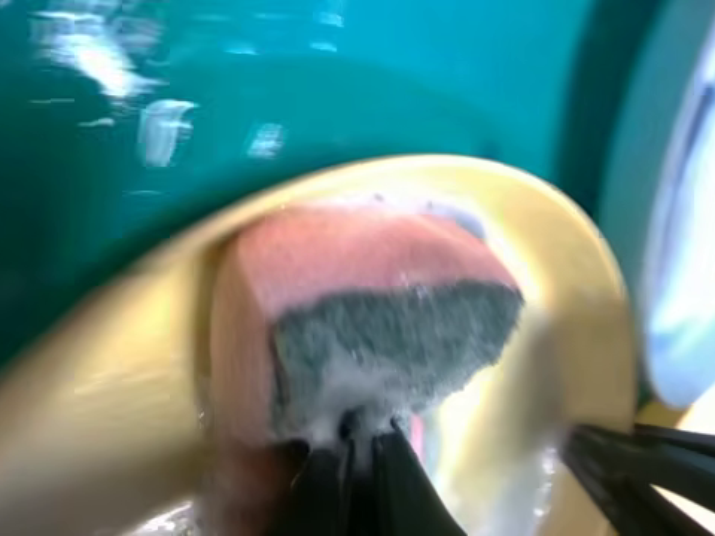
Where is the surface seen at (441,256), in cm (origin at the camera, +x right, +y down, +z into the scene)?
(1.7, -0.2, 9.6)

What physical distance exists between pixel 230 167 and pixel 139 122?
0.62 inches

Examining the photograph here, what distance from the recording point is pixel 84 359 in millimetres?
82

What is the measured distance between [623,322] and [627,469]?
4.8 cm

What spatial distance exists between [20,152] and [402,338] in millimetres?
66

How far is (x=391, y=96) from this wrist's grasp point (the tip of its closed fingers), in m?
0.070

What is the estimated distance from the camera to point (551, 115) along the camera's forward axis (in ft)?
0.422

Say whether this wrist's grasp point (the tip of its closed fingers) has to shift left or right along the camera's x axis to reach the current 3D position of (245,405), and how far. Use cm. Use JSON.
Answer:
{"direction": "left", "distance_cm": 2.1}

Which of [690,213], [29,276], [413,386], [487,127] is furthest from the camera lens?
[690,213]

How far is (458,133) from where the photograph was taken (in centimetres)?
11.2

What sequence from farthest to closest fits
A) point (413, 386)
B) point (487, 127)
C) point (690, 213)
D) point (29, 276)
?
1. point (690, 213)
2. point (487, 127)
3. point (413, 386)
4. point (29, 276)

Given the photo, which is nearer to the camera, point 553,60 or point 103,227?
point 103,227

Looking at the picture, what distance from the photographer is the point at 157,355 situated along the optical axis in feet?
0.291

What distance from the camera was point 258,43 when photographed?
0.082m

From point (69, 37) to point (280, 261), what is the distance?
0.148 feet

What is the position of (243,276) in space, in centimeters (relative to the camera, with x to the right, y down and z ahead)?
(-2.0, 0.1, 8.5)

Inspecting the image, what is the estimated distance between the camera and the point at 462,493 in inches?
5.63

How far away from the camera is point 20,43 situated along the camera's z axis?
64 millimetres

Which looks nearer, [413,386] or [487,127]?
[413,386]

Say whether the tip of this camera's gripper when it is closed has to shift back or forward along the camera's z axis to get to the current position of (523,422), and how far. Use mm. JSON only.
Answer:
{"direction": "forward", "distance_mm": 55}

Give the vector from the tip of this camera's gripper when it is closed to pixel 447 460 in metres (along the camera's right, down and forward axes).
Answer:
(0.026, 0.021, 0.042)

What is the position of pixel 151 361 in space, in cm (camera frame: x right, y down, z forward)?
(-3.8, 1.7, 8.9)

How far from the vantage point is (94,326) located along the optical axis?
3.14 inches

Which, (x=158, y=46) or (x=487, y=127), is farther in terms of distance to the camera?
(x=487, y=127)

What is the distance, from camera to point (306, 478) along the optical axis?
2.66 inches

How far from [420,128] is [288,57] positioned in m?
0.034
